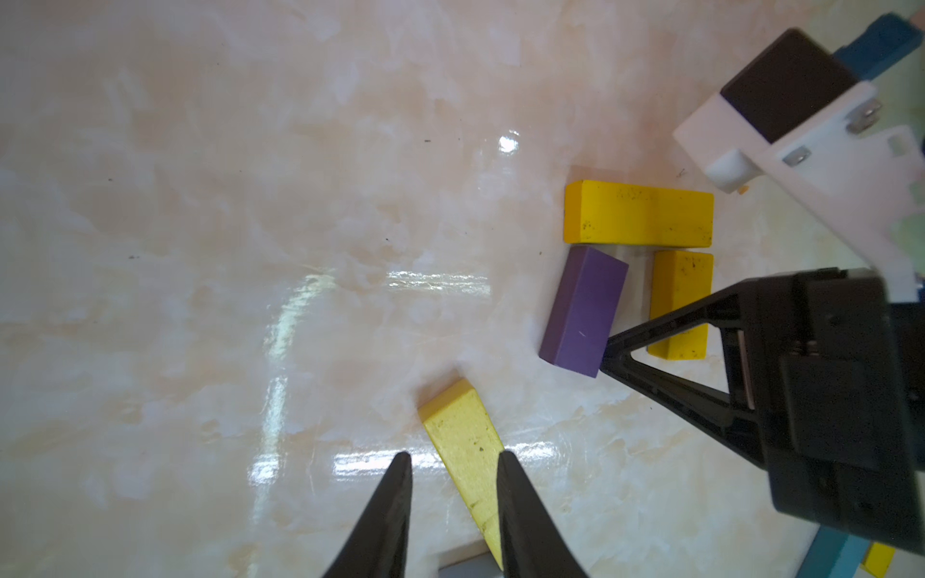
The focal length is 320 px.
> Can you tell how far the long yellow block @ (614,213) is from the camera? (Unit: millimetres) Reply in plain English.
From the viewpoint of this photo, the long yellow block @ (614,213) is 168 mm away.
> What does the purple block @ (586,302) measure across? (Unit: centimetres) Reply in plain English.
A gripper closing on the purple block @ (586,302) needs an opening of about 3.2 cm.
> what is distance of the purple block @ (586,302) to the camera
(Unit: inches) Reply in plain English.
The purple block @ (586,302) is at a depth of 6.6 in.
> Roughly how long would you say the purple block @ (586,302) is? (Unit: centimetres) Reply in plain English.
The physical length of the purple block @ (586,302) comes to roughly 5.9 cm.
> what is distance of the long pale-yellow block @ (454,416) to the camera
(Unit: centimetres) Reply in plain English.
The long pale-yellow block @ (454,416) lies at roughly 15.0 cm from the camera.
